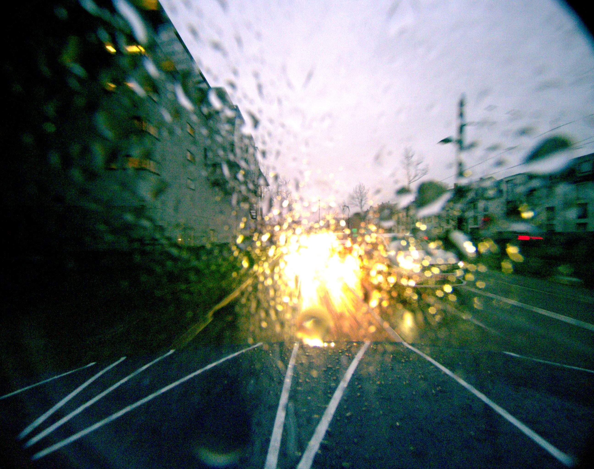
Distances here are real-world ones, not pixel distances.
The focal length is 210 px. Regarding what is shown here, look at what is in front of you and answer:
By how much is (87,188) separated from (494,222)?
63.7 metres

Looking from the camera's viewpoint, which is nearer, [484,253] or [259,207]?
[484,253]

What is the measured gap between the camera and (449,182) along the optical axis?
2878 cm

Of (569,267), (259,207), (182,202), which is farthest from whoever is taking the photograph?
(259,207)

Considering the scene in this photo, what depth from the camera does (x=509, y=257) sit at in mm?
11918

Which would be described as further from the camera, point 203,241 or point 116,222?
point 203,241

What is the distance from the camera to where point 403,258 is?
19.9ft

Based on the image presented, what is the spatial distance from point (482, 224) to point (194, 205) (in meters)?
57.8

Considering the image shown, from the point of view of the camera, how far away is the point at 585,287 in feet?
17.7

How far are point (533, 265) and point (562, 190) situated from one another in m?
40.3

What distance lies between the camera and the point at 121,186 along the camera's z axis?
15732 mm

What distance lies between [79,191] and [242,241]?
22.3 m

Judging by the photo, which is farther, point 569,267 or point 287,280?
point 569,267

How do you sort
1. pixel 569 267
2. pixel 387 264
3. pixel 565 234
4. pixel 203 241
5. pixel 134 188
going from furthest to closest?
1. pixel 565 234
2. pixel 203 241
3. pixel 134 188
4. pixel 569 267
5. pixel 387 264

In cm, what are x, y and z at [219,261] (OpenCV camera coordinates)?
(-418, 129, 1106)

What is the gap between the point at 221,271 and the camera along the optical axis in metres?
7.78

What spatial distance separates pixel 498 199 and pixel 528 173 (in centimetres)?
635

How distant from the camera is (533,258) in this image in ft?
36.7

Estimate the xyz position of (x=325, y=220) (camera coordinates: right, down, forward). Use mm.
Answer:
(8836, -5365, 68787)

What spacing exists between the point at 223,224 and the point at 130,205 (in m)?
15.7

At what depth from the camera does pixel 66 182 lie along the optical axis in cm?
1577

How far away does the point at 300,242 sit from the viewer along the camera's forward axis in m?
21.8

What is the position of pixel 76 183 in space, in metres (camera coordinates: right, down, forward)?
(-16.73, -4.06, 15.75)
